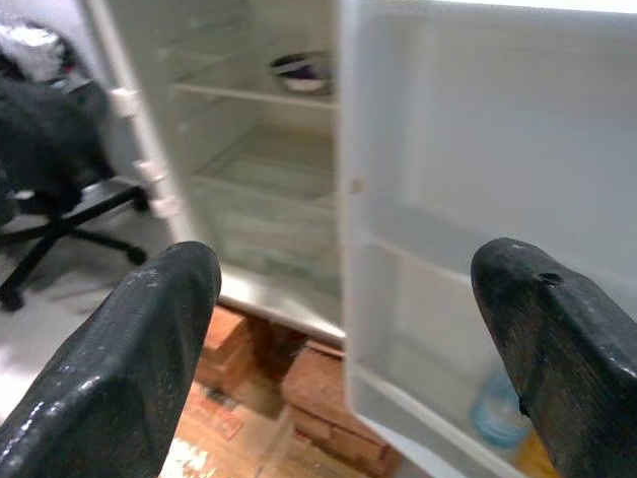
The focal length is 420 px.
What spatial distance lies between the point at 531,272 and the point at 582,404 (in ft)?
0.081

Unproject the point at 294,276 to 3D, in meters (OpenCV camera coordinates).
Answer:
(-0.052, 0.081, 0.887)

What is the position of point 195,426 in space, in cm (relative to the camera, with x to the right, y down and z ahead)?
(-27.5, 41.8, 91.5)

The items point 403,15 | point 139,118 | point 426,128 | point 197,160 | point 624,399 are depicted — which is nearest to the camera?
point 624,399

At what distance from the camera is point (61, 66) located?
1.213 m

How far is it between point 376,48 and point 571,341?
0.954 feet

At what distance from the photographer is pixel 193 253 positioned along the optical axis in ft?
0.295

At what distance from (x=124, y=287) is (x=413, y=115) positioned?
0.341 m

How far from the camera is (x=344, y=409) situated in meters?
0.738

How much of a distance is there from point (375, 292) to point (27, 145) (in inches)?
36.12

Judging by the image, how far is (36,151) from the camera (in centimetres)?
96.4

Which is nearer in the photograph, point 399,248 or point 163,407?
point 163,407

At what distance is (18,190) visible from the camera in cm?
94.8

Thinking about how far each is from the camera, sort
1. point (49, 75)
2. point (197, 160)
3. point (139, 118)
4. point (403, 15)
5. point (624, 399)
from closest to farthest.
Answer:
point (624, 399) < point (403, 15) < point (139, 118) < point (197, 160) < point (49, 75)

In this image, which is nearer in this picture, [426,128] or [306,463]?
[426,128]

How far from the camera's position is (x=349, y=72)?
12.34 inches

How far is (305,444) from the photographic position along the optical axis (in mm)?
873

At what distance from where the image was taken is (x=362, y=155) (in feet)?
1.223

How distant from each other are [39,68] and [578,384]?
1442mm

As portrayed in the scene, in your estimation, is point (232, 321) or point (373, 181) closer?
point (373, 181)

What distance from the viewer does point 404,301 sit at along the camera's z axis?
513mm

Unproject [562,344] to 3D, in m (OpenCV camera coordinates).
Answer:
(0.040, 0.017, 0.067)

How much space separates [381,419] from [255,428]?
42.6 cm
